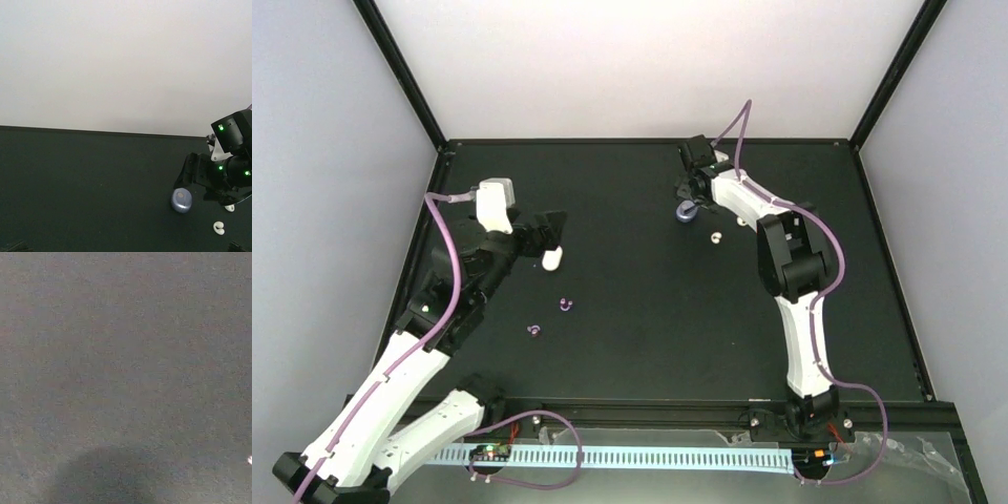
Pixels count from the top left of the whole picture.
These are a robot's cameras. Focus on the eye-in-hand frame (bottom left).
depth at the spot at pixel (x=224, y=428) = 141 mm.
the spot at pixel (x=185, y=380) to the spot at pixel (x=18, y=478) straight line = 68 mm.
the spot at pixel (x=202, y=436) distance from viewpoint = 142 mm.
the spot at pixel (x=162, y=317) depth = 149 mm.
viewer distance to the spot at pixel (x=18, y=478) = 150 mm.
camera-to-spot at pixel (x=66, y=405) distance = 150 mm.
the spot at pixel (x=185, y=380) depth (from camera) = 145 mm.
